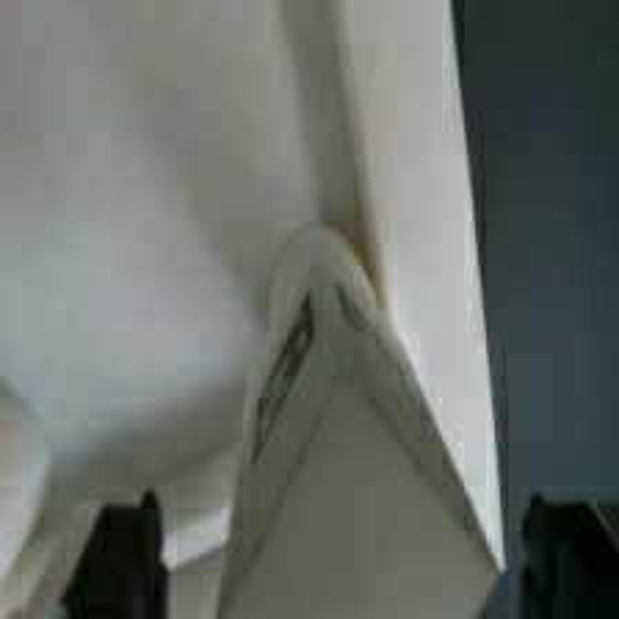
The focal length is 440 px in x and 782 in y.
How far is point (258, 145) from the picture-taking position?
0.138m

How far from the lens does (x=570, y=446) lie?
167 millimetres

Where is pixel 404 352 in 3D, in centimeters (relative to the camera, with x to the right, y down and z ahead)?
(2.4, 0.7, 11.7)

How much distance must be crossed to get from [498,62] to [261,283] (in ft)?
0.288

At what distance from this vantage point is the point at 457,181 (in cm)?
11.8

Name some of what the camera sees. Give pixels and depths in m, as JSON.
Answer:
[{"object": "leg", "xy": [346, 415], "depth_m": 0.059}]

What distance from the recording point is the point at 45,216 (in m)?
0.138

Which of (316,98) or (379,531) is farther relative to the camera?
(316,98)

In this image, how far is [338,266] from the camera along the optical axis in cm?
11.3

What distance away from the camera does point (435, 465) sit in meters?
0.068

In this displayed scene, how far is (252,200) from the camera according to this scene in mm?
141

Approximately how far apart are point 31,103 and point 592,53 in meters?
0.179

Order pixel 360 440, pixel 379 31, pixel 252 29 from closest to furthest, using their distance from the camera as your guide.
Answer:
1. pixel 360 440
2. pixel 379 31
3. pixel 252 29

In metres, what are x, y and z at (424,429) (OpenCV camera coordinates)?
(0.019, 0.012, 0.076)

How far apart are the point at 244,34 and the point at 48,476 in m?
0.107

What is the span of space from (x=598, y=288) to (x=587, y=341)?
11 mm

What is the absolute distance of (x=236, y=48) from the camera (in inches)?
5.28
